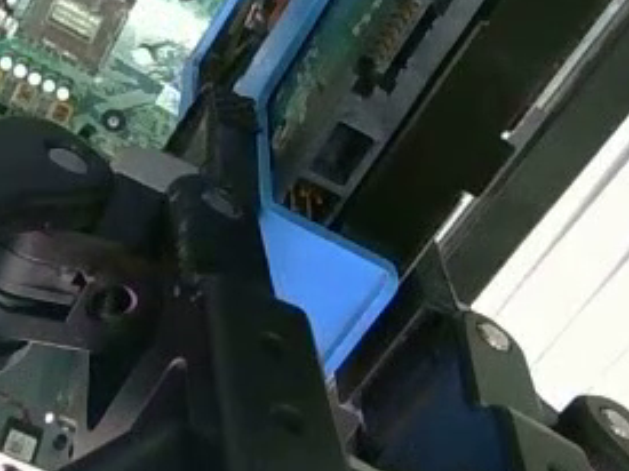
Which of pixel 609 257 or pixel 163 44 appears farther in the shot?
pixel 609 257

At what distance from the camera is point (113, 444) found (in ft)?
0.261

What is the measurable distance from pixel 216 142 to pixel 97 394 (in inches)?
1.65

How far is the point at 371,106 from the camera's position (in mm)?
129

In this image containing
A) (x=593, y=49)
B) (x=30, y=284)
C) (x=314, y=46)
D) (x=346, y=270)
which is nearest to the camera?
(x=30, y=284)

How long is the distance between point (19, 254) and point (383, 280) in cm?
5.0

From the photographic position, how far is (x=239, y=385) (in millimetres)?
80

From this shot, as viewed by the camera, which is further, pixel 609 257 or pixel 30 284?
pixel 609 257

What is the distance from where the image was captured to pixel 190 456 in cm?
8.0

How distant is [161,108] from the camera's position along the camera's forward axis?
43.5 cm

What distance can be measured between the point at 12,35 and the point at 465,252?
0.242 meters

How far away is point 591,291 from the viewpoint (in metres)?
0.520

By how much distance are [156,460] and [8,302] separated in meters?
0.033

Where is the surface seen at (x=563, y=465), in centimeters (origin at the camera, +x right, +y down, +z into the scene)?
(2.6, 2.4, 9.6)

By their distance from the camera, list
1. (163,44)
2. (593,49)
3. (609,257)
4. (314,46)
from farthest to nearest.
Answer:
(609,257), (163,44), (593,49), (314,46)

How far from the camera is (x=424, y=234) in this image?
0.135 metres

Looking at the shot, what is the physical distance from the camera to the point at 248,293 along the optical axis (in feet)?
0.308

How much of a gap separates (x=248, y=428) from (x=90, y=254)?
39 mm

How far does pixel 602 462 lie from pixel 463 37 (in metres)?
0.058

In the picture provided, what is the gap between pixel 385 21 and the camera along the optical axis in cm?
12.6

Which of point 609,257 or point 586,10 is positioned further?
point 609,257

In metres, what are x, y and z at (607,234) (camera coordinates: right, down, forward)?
(0.158, -0.001, 0.503)

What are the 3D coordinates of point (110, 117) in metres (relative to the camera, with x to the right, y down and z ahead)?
(-0.099, -0.057, 0.435)
